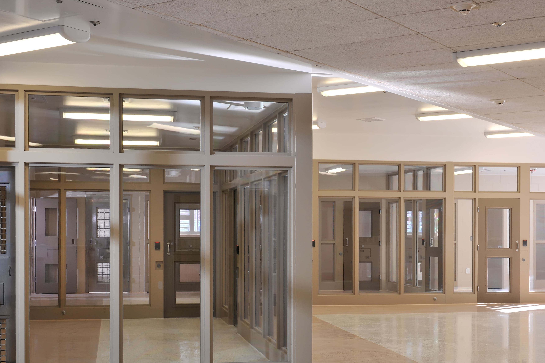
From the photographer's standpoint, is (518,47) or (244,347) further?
(244,347)

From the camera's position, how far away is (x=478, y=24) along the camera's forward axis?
444 centimetres

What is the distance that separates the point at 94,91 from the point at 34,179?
978 millimetres

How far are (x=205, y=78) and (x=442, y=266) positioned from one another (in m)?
8.08

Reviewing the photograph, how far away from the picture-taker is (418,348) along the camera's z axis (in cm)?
837

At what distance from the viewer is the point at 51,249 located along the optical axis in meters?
6.86

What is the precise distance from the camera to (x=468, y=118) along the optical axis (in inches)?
433

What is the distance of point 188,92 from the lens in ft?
21.3

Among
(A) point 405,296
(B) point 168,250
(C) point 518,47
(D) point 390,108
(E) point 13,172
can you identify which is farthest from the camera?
(A) point 405,296

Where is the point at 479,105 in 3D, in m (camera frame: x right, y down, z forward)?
(2.28, -0.83, 7.65)

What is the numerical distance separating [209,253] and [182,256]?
92 cm

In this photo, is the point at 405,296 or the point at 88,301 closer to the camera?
the point at 88,301

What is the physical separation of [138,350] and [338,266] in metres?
6.91

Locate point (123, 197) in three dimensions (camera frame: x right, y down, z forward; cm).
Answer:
(-140, 16, 652)

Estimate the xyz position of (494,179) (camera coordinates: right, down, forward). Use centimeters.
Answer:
(436, -3, 1359)

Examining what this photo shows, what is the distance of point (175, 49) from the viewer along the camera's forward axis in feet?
18.7

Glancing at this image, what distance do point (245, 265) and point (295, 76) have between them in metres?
2.17

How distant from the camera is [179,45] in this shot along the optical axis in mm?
5545

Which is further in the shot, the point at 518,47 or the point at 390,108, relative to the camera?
the point at 390,108

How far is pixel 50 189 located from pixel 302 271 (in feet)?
8.26

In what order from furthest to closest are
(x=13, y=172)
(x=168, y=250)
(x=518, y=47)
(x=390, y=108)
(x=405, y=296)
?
(x=405, y=296) → (x=390, y=108) → (x=168, y=250) → (x=13, y=172) → (x=518, y=47)

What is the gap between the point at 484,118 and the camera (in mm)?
8538

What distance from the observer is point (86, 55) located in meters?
6.04
